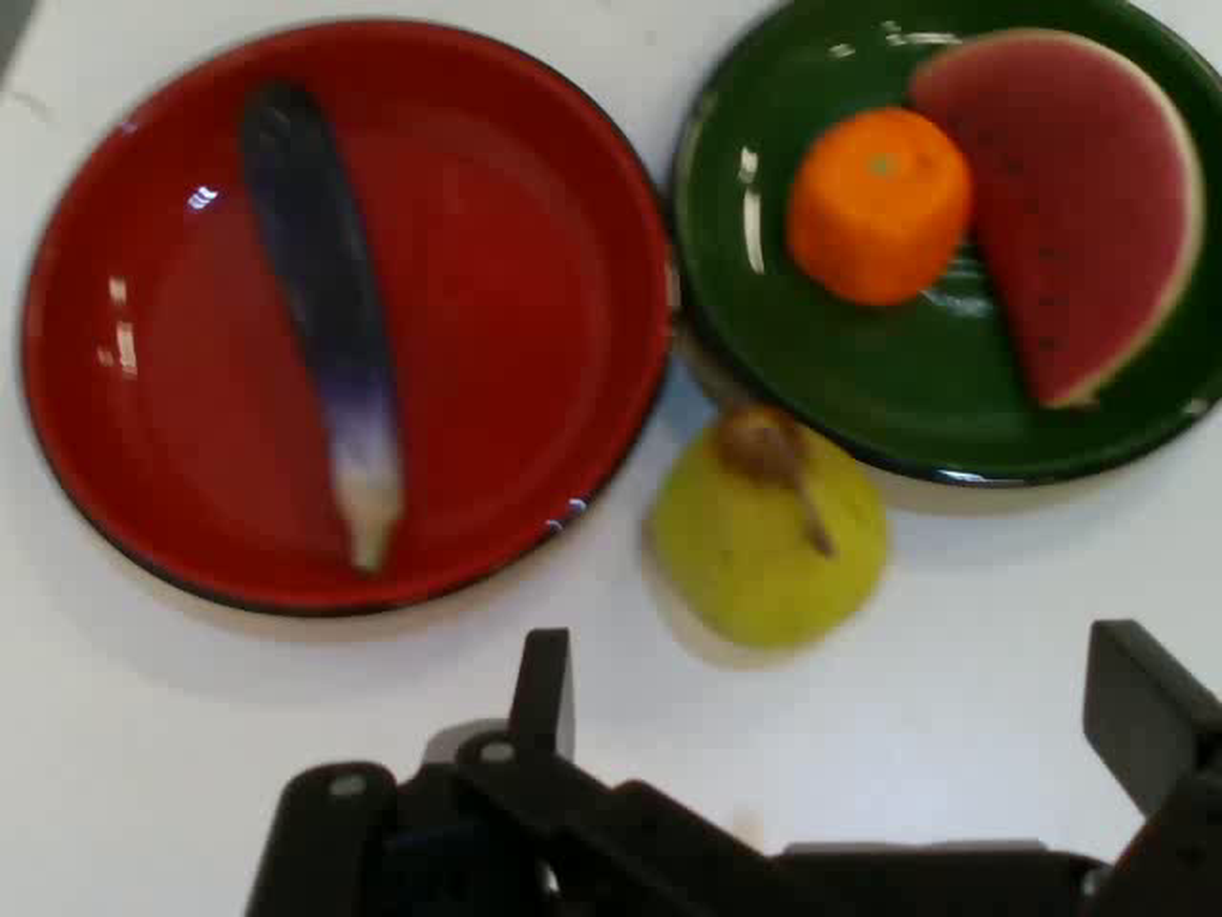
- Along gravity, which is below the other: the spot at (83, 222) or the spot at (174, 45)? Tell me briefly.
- The spot at (174, 45) is lower.
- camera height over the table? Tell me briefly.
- The camera is at 40.7 cm.
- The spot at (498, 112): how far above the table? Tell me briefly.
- It's 1.6 cm up.
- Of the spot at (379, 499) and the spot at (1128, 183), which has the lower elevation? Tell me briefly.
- It's the spot at (379, 499).
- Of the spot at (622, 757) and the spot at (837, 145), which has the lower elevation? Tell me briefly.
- The spot at (622, 757) is lower.
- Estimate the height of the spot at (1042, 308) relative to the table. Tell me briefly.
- It's 2.3 cm up.
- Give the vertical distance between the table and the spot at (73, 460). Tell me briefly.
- It's 2.5 cm up.
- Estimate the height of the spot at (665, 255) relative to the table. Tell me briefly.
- Its height is 3.7 cm.
